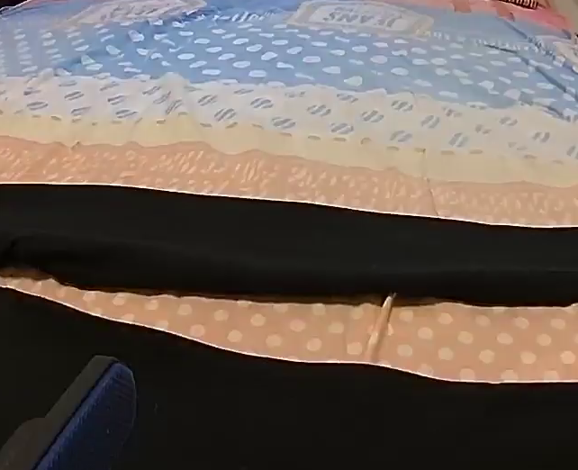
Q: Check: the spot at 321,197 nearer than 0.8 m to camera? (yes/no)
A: Yes
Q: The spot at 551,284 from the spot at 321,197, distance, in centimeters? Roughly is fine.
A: 22 cm
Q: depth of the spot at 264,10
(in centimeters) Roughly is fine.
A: 117 cm
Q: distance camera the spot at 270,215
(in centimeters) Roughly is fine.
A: 44 cm
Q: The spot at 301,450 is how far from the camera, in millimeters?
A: 262 mm
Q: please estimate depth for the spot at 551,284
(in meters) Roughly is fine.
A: 0.33 m
